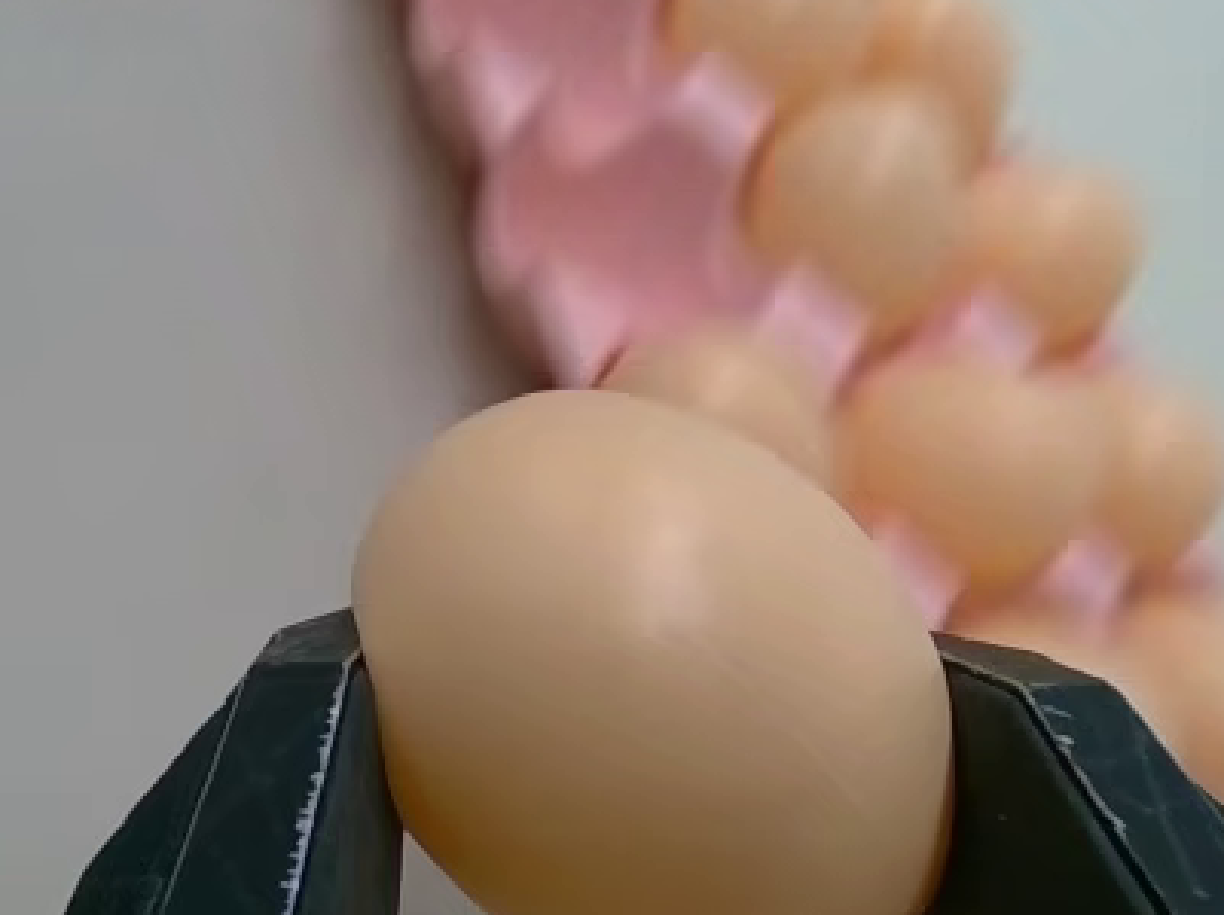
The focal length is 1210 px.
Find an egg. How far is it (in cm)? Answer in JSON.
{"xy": [657, 678], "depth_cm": 7.7}
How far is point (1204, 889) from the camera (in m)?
0.06
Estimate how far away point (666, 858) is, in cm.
7.7
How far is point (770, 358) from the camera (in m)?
0.18
